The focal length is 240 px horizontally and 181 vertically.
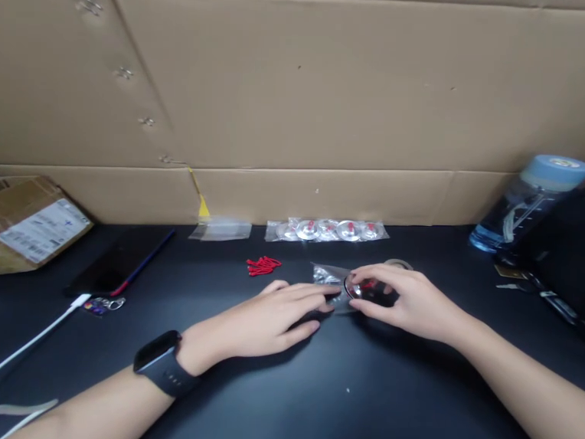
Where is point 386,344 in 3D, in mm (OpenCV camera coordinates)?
(129, 223, 336)

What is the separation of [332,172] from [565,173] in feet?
1.130

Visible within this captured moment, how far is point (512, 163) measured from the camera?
36.4 centimetres

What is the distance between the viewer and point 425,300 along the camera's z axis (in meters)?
0.258

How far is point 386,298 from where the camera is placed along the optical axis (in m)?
0.342

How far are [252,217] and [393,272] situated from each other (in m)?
0.323

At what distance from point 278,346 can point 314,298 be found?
76 mm

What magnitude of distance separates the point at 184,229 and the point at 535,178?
62.8 cm

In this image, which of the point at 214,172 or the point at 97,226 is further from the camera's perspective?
the point at 97,226

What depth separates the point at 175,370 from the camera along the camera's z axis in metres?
0.267

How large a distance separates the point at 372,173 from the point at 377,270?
0.225 meters

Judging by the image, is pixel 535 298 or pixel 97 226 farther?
pixel 97 226

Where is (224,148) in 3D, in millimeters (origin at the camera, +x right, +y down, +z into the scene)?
(-108, -152, 397)

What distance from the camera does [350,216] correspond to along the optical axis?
1.629 feet

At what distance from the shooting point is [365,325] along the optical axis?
34.7cm

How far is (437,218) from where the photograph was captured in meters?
0.487

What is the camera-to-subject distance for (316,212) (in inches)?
19.62

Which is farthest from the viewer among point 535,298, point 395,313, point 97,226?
point 97,226

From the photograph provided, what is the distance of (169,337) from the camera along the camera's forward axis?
291mm

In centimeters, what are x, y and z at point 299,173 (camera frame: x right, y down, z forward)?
(1.3, -10.8, 42.1)

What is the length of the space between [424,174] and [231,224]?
1.336ft

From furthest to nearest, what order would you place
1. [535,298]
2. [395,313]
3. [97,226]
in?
[97,226]
[535,298]
[395,313]
